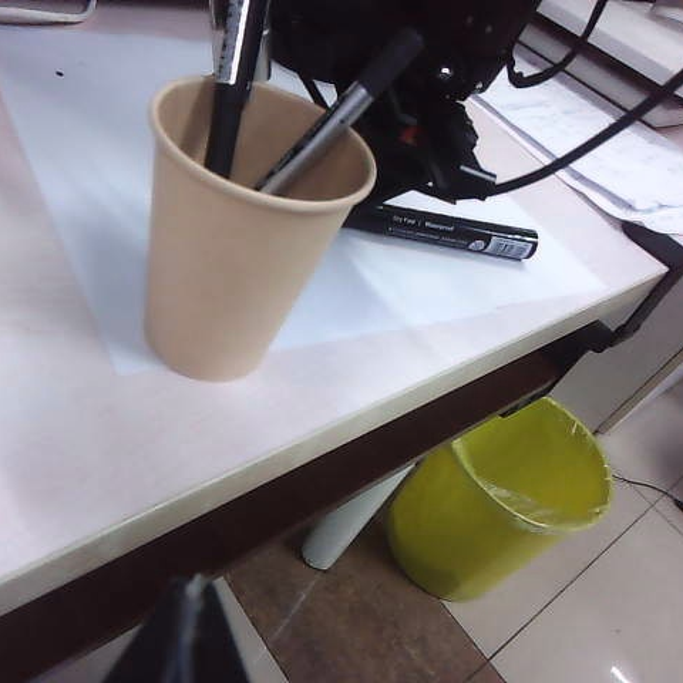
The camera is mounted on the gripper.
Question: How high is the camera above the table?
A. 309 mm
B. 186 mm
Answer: B. 186 mm

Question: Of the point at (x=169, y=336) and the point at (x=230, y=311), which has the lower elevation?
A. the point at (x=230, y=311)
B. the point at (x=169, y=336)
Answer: B. the point at (x=169, y=336)

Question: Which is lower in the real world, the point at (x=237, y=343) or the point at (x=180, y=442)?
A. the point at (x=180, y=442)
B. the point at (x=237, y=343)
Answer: A. the point at (x=180, y=442)

